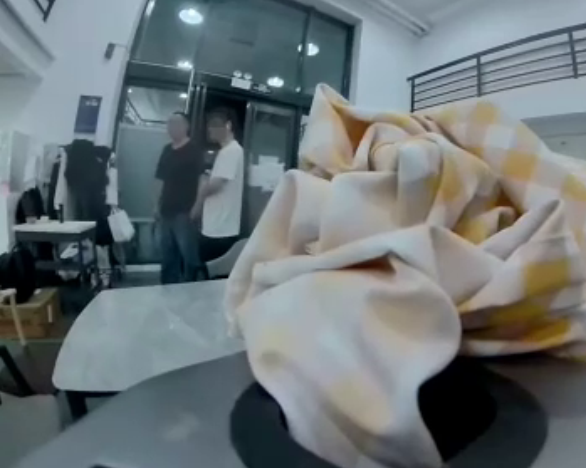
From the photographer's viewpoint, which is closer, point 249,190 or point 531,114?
point 531,114

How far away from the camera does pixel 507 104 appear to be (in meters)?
2.349

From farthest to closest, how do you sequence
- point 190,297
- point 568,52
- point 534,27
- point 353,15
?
1. point 353,15
2. point 534,27
3. point 568,52
4. point 190,297

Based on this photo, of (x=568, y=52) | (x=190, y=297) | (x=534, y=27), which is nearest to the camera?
(x=190, y=297)

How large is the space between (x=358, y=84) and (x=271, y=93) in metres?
1.495

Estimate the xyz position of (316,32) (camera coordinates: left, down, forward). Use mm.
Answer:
(-193, -3471, 3651)

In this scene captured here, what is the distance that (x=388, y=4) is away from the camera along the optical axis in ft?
10.296

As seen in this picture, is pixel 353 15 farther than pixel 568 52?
Yes

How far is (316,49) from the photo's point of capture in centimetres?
373.0

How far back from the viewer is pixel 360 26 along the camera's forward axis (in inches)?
140.28

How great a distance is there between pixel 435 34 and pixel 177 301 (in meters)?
5.512

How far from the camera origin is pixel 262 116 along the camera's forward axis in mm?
3678

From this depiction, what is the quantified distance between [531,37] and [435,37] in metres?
1.984

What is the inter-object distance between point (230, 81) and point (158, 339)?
11.788 ft

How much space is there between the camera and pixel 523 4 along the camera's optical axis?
5.731 ft

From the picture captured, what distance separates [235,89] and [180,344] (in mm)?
3574

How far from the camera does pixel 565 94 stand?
159.4 cm

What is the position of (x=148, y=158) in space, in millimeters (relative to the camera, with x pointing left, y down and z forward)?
(1940, -923, 3261)

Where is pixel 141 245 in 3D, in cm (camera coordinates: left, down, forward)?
(205.6, 19.0, 346.3)

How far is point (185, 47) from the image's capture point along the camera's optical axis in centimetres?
310.7

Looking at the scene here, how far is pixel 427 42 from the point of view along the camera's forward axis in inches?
140.65

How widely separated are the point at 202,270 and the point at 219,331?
1127mm
